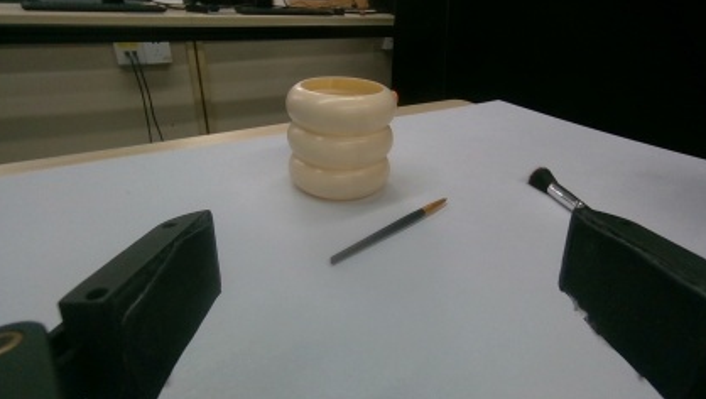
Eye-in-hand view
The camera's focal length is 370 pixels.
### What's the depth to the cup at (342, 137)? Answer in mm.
319

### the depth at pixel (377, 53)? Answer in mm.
1888

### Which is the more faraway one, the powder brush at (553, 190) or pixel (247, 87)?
pixel (247, 87)

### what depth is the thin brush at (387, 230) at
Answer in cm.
30.7

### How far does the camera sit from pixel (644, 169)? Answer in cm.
45.3

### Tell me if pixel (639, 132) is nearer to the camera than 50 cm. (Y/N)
N.

